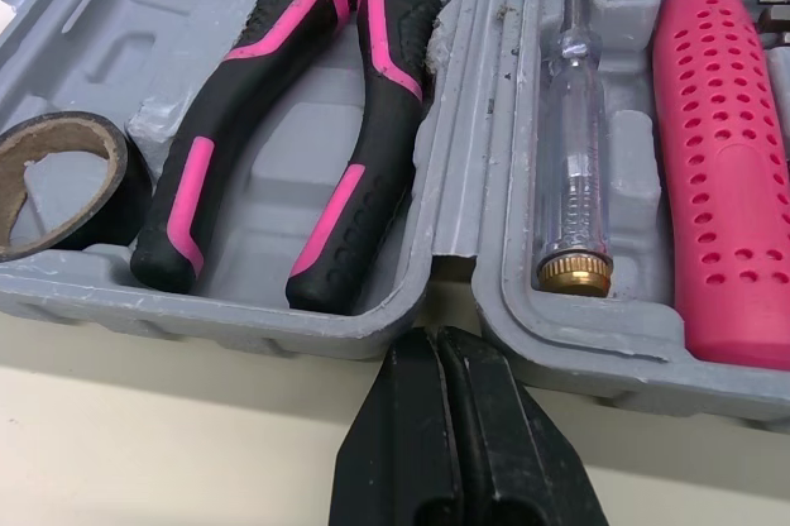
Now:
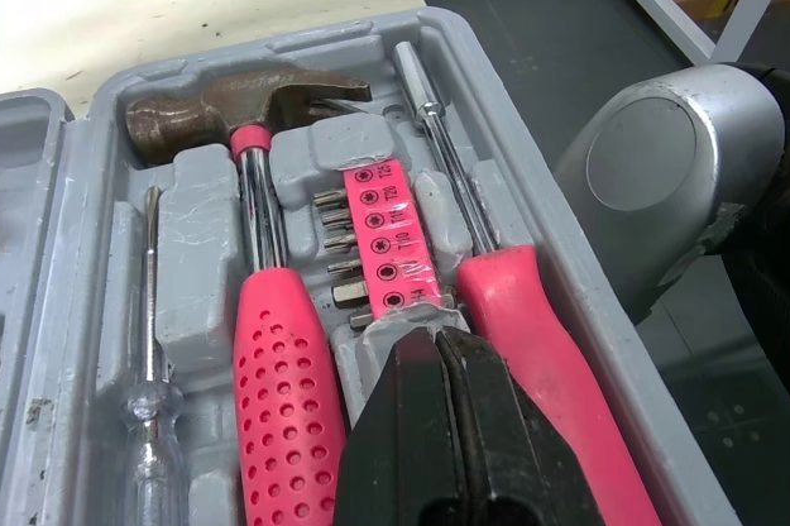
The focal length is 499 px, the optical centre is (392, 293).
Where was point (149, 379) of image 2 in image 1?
[577, 36]
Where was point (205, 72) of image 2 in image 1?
out of view
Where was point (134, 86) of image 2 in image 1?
out of view
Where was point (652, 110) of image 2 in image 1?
out of view
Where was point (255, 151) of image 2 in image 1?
out of view
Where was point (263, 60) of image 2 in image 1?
out of view
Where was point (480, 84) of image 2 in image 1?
out of view
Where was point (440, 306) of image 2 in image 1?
out of view
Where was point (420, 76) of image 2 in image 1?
out of view
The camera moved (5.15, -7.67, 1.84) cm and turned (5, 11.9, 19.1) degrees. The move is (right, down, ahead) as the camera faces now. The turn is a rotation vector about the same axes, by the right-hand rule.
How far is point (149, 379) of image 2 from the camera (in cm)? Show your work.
Match in image 1: (577, 36)
Lens distortion: small
With the camera's turn undone = (577, 36) rotated by (-5, -11.9, -19.1) degrees = (384, 70)
Disparity in y = 70 - 379 = -309 px
Pixels from centre = 70 - 293 = -223 px
Depth = (focal length * move down - pixels from centre * move ahead) / disparity = (499 * (-7.67) - (-223) * 1.84) / (-309) = (-3827.33 - (-410.32)) / (-309) = -3417.01 / (-309) = 11.1 cm
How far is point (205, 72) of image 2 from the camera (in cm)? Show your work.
Match in image 1: out of view, so can't triangulate
Depth by eye ~ 15.4 cm
